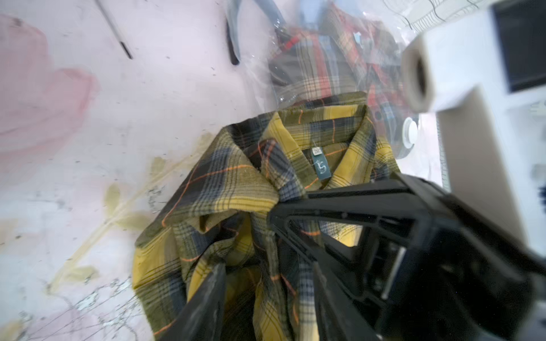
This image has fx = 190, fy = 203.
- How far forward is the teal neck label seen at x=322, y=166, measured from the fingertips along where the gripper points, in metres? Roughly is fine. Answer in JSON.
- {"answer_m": 0.13}
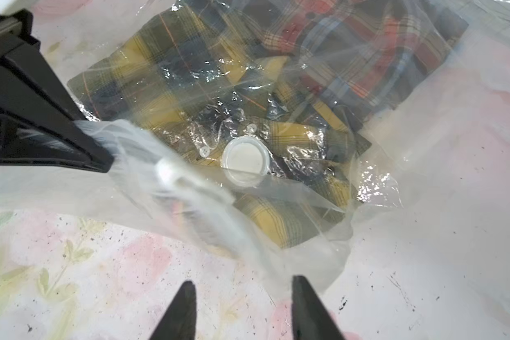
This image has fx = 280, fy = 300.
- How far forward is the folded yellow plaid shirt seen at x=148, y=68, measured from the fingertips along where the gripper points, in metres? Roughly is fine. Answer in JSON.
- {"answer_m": 0.31}
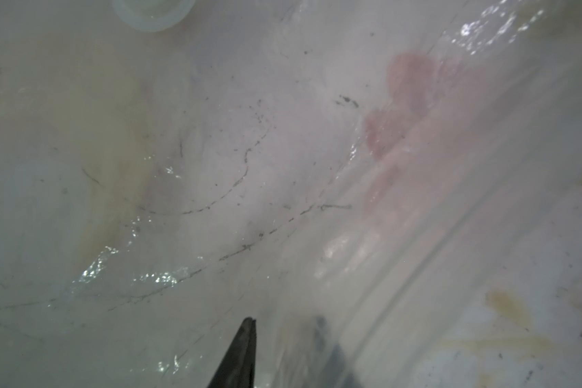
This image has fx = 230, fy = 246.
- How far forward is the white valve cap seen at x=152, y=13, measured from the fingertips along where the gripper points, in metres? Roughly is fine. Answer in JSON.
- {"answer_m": 0.11}
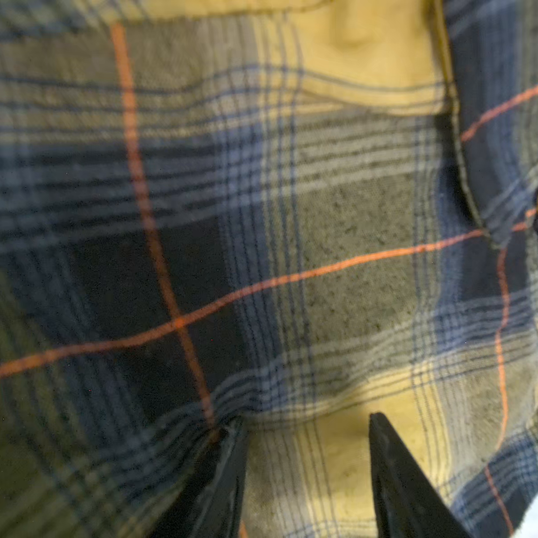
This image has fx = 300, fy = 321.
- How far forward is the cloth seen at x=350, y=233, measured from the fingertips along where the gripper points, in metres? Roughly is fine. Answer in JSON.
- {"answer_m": 0.02}
